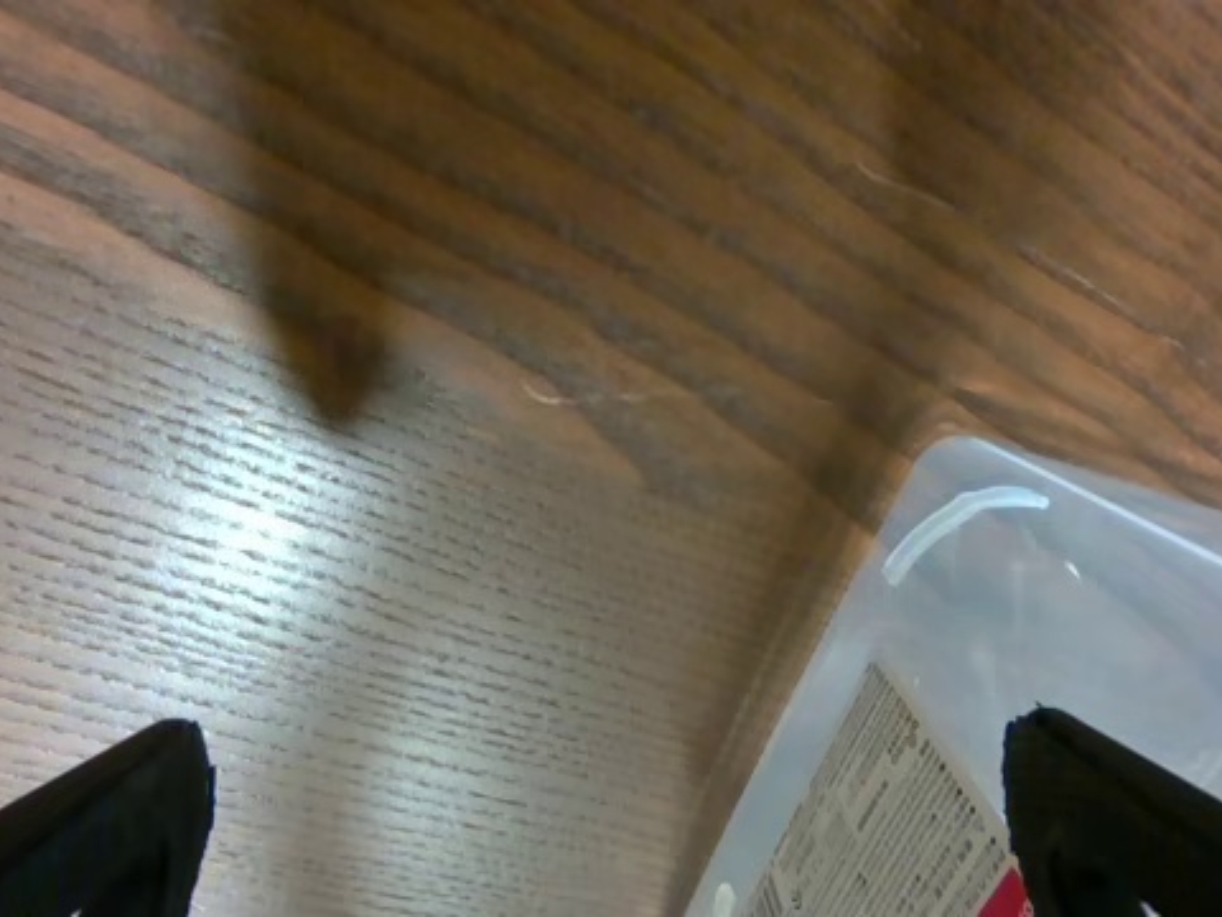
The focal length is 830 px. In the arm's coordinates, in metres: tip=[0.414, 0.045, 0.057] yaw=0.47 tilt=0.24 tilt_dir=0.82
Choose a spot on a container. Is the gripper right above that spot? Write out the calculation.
Container: at (1062, 589)
Spot straight below the gripper: (549, 513)
Offset right in the image ~ 0.118 m
Offset up in the image ~ -0.030 m
Image right, in the arm's axes = (cos(yaw), sin(yaw)) = (cos(0.47), sin(0.47)) = (0.892, 0.453)
Image up, in the arm's axes = (-sin(yaw), cos(yaw)) = (-0.453, 0.892)
Move = offset right * image right + offset up * image up = 0.118 * (0.892, 0.453) + (-0.030) * (-0.453, 0.892) = (0.119, 0.027) m
Target = tip + move = (0.414, 0.045) + (0.119, 0.027) = (0.533, 0.072) m
Distance to move = sqrt(0.119**2 + 0.027**2) = 0.122 m
Lined up (within 0.02 m)? 0.122 >= 0.02, so no
